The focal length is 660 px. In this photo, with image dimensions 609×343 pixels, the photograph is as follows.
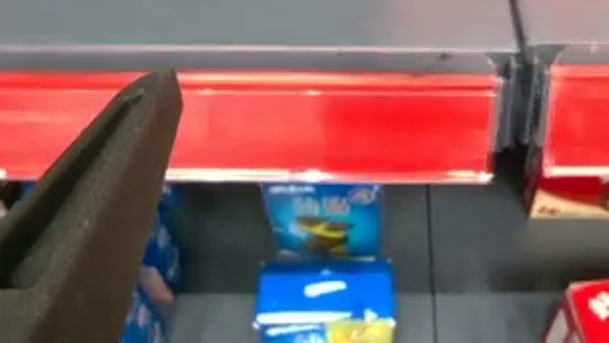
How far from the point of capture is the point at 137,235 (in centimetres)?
10.5

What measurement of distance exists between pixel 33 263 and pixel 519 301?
0.551 metres

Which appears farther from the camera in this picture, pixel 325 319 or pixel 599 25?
pixel 325 319

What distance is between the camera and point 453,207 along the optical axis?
637 mm

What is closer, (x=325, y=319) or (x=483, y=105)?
(x=483, y=105)

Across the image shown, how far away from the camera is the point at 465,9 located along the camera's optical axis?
0.230 metres

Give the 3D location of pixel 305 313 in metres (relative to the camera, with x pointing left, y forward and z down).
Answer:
(-0.002, 0.478, 0.099)

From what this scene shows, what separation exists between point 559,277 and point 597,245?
0.051m

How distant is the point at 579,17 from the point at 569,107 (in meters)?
0.033

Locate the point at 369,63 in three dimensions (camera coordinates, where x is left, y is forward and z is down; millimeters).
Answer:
(-23, 225, -38)

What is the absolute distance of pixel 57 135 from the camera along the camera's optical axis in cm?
24.7

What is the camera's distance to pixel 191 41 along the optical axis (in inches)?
9.20

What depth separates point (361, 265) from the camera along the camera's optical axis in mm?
490

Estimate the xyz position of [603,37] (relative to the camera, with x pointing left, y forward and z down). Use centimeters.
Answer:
(-10.3, 21.4, -4.6)

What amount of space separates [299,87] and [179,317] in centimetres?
42.9

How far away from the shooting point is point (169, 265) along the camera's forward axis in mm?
611

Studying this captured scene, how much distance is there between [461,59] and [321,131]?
5.6 cm

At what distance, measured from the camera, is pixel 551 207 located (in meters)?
0.607

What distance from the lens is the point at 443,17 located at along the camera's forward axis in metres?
0.228
